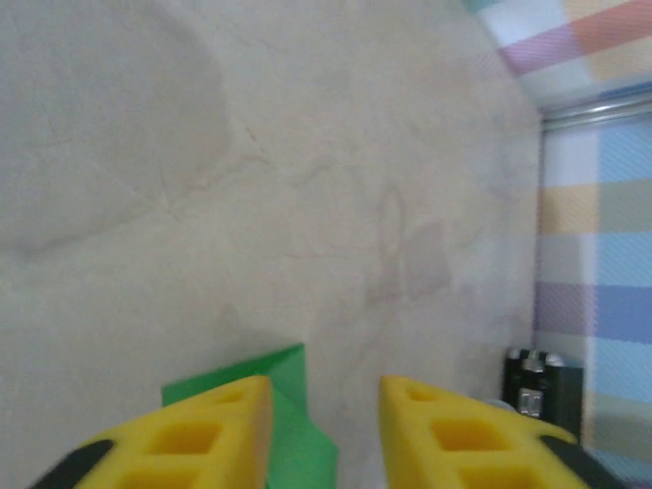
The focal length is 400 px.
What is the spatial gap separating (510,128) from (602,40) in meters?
0.146

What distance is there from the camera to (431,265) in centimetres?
38.9

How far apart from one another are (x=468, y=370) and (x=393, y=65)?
334mm

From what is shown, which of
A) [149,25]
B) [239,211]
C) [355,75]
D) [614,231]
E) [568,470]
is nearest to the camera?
[568,470]

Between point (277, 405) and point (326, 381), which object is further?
point (326, 381)

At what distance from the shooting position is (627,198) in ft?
2.111

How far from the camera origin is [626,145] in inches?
25.78

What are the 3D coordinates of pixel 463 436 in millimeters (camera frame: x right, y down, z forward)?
(26, 34, 72)

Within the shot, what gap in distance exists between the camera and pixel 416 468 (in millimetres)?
62

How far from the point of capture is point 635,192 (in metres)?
0.637

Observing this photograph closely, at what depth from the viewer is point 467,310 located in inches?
17.82

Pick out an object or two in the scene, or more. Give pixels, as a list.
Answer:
- paper plane (290, 409)

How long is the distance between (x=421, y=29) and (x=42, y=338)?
0.385 meters

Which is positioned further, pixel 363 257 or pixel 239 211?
pixel 363 257

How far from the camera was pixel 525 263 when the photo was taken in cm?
61.3

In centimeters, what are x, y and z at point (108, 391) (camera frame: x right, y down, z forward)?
(-9.3, 6.4, 17.4)

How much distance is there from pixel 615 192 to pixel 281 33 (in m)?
0.658

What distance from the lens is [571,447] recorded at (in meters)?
0.060
